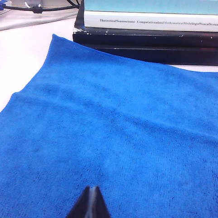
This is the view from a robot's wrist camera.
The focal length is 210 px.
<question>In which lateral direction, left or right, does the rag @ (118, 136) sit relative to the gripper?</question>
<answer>Right, that's it.</answer>
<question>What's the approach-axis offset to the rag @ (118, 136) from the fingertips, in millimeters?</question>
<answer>133 mm.</answer>
